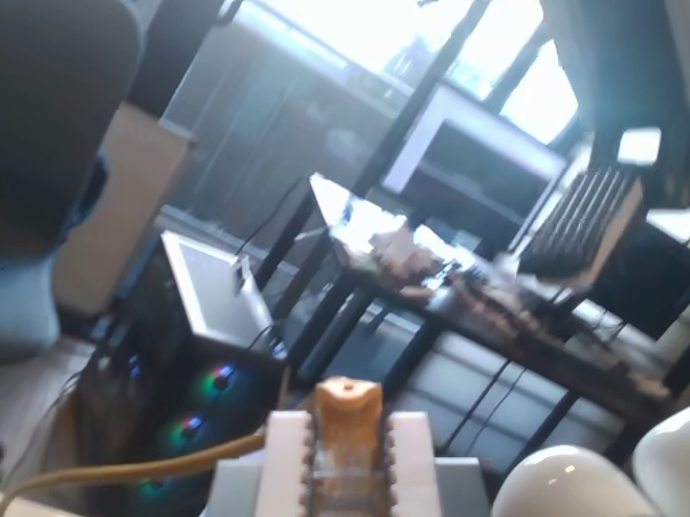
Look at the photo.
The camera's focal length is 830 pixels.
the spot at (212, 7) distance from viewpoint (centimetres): 235.0
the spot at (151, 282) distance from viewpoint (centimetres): 201.8
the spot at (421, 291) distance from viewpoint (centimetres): 208.4
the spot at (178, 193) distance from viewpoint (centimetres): 321.6
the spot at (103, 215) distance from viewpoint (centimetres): 229.5
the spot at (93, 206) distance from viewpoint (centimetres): 183.1
